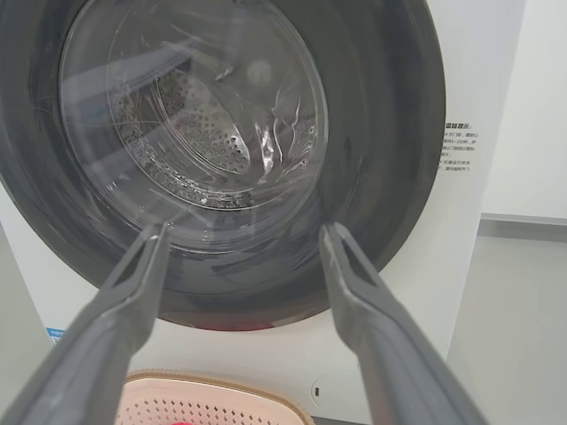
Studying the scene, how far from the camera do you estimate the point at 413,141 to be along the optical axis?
1.157 feet

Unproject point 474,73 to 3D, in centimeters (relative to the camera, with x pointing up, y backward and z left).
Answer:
(12.2, -35.1, -16.8)

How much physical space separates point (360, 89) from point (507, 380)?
0.605 m

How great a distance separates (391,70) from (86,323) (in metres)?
0.322

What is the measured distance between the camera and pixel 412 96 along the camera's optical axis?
0.337 meters

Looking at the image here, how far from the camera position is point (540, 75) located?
88.9cm

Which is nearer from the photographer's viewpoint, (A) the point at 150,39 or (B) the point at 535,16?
(A) the point at 150,39

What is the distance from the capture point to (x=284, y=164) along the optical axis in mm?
439

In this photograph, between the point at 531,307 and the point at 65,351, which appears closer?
the point at 65,351

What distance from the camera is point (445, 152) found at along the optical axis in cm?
38.4

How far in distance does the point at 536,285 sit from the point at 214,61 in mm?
897

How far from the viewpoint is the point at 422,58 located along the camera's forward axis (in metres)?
0.323

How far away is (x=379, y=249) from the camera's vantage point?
1.330 ft

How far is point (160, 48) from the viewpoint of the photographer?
406mm

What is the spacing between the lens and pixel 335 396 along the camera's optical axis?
54.8 centimetres

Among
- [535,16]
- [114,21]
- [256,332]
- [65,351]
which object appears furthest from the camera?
[535,16]

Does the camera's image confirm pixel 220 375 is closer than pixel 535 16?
Yes

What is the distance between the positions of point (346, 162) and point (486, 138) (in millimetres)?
131

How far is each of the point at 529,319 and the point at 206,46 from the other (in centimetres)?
81.7

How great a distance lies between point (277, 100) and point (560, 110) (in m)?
0.823

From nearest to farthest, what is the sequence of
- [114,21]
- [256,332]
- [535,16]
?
[114,21] → [256,332] → [535,16]

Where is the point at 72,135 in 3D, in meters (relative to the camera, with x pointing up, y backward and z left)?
(0.091, -0.442, 0.251)

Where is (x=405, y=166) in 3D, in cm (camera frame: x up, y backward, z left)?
(4.2, -36.3, -11.2)
